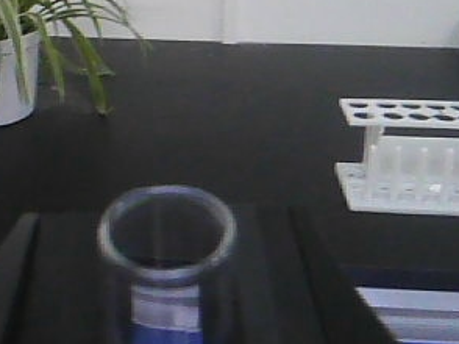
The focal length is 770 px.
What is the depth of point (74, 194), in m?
0.872
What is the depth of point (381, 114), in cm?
86.7
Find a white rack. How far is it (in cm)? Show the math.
Pixel: (436, 175)
Endpoints: (443, 215), (448, 101)
Size in pixels = √((448 − 443)² + (215 − 101)²) = 114 px
Actual size ≈ 13.0 cm
Depth = focal length × actual size / size in pixels = 770 × 13.0 / 114 = 87.8 cm
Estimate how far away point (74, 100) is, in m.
1.143
